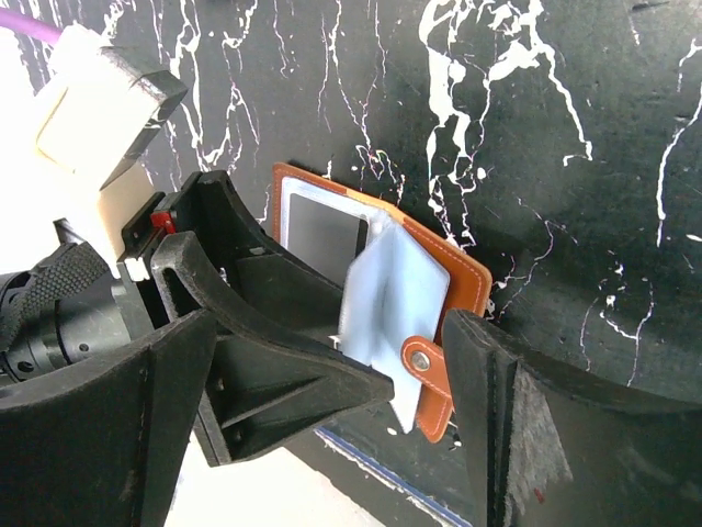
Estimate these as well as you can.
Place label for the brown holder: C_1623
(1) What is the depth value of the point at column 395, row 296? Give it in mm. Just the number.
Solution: 206
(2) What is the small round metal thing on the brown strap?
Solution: It is a metal snap button.
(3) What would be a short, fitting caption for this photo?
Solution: Robot gripper over a small brown holder
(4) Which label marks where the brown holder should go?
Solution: The brown holder should go to C_1623.
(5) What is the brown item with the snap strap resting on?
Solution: A black surface with white cracks
